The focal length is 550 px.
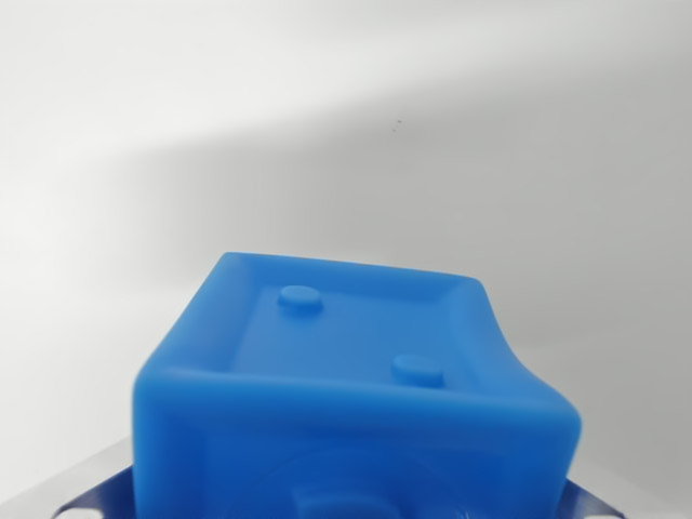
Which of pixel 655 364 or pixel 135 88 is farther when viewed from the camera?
pixel 655 364

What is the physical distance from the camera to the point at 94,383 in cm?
17.7

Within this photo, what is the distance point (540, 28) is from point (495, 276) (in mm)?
69

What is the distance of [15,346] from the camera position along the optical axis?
174mm

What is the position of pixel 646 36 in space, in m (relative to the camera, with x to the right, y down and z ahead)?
(0.077, -0.060, 0.146)

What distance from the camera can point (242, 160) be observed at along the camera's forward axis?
0.513 feet

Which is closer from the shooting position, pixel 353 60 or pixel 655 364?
pixel 353 60

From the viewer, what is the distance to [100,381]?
177mm

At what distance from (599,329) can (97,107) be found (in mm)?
161

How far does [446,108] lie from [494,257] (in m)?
0.046

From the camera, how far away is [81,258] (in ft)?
0.542

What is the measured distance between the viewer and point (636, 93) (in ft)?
0.493

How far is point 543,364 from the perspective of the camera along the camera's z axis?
0.570ft

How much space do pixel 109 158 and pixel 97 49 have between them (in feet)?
0.095

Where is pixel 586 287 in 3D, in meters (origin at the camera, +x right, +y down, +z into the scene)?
(0.070, 0.008, 0.166)

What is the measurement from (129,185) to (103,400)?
0.236ft

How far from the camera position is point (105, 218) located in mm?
162

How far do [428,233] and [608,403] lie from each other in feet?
0.270

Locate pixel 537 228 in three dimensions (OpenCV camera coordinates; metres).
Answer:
(0.054, -0.010, 0.161)

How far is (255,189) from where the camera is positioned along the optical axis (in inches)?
6.25
